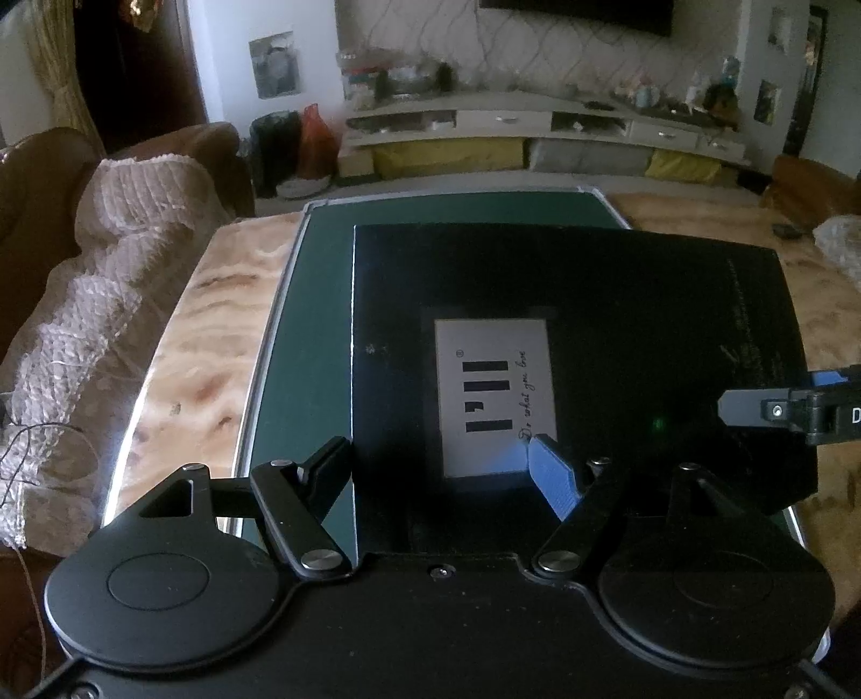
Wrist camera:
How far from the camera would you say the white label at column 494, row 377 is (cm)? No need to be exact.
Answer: 15 centimetres
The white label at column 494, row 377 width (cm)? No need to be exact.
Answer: 4 centimetres
